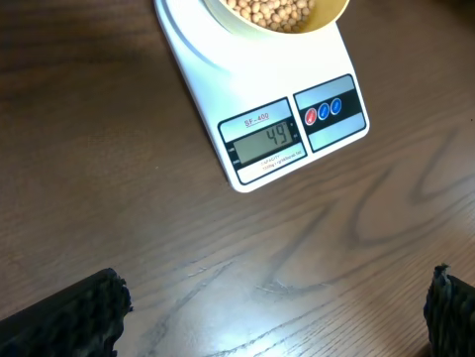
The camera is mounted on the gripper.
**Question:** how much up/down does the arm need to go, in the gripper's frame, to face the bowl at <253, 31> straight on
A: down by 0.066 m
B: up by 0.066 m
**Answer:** B: up by 0.066 m

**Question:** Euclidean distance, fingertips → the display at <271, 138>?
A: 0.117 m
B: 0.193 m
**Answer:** B: 0.193 m

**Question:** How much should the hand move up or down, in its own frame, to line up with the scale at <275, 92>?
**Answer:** Up by 0.017 m

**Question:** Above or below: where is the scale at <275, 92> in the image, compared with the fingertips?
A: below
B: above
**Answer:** B: above

